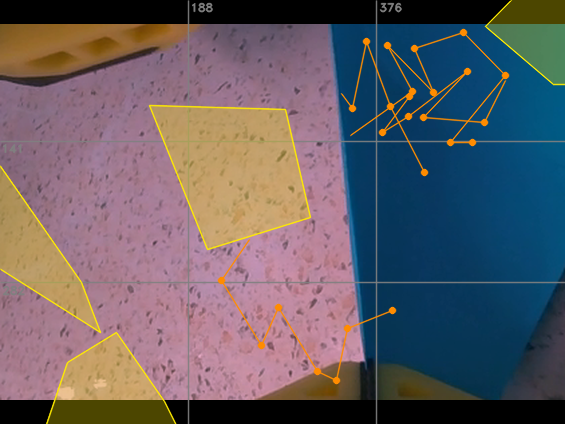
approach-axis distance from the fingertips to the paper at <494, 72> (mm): 50
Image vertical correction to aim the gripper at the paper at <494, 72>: up
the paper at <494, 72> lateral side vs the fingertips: right
